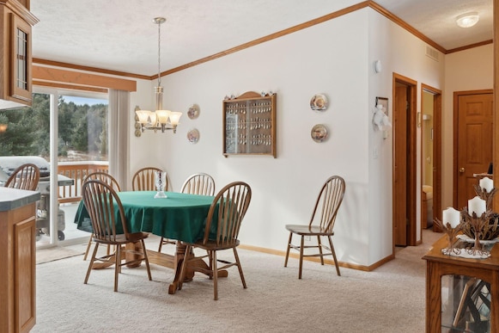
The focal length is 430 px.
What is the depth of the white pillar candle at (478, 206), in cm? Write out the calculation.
Edges: (478, 196), (478, 217)
True size ≈ 12.0 cm
Size in pixels = 217 - 196 = 21 px
Distance from the camera = focal length · true size / size in pixels = 430 · 12.0 / 21 = 245.7 cm
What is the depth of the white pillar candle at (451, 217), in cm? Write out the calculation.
Edges: (452, 207), (452, 228)
True size ≈ 11.2 cm
Size in pixels = 228 - 207 = 21 px
Distance from the camera = focal length · true size / size in pixels = 430 · 11.2 / 21 = 229.3 cm
